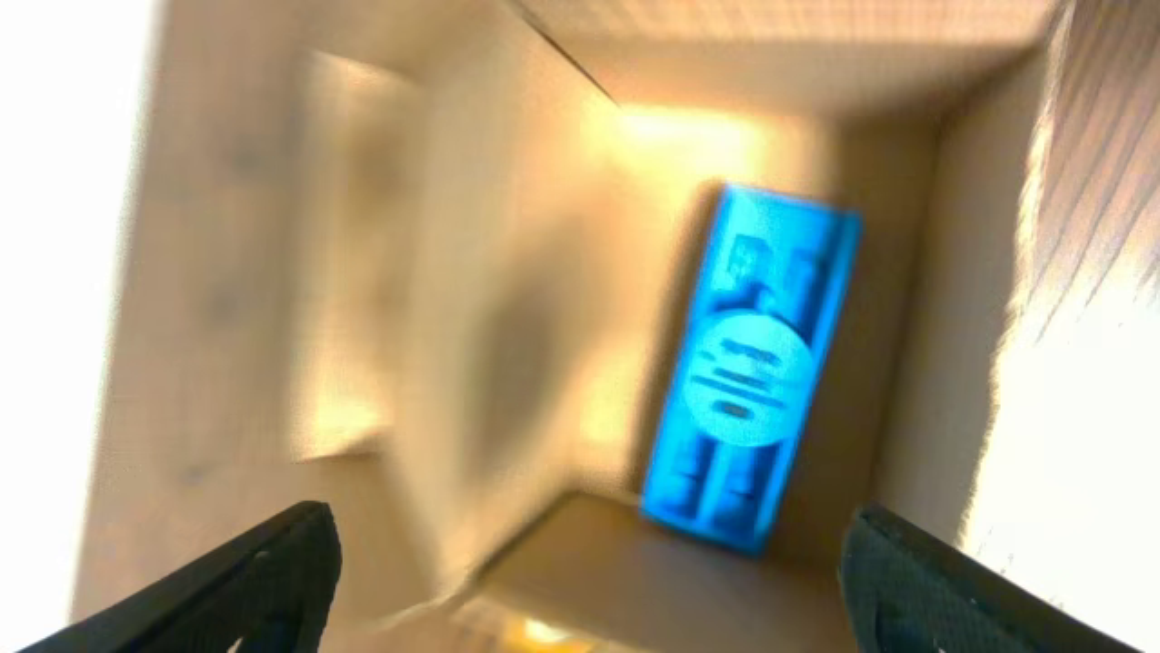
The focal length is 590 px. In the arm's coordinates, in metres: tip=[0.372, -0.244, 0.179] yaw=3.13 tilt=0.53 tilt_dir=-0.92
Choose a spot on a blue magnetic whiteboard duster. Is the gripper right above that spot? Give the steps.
Blue magnetic whiteboard duster: pixel (783, 238)
Going straight down, the gripper lands at: (709, 397)
Error right in the image: about 0.027 m
Error up in the image: about 0.064 m
Image right, in the arm's axes = (cos(yaw), sin(yaw)) = (cos(3.13), sin(3.13)) = (-1.000, 0.012)
Image up, in the arm's axes = (-sin(yaw), cos(yaw)) = (-0.012, -1.000)
Move = error right * image right + error up * image up = 0.027 * (-1.000, 0.012) + 0.064 * (-0.012, -1.000) = (-0.028, -0.064) m
Target = tip + move = (0.372, -0.244) + (-0.028, -0.064) = (0.344, -0.308) m
Distance to move = sqrt((-0.028)^2 + (-0.064)^2) = 0.070 m
Lined up (within 0.02 m)? 0.070 >= 0.02, so no
